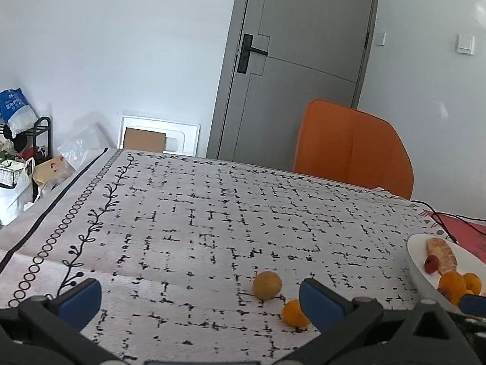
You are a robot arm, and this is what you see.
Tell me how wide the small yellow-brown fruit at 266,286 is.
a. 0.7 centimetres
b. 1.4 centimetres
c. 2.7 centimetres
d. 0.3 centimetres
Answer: c
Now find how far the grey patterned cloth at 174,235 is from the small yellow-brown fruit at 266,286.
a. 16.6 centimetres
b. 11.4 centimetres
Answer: b
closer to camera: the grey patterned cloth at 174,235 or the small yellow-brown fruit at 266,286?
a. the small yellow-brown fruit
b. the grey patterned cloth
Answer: a
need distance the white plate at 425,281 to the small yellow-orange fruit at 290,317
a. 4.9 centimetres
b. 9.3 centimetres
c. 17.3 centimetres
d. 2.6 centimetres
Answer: c
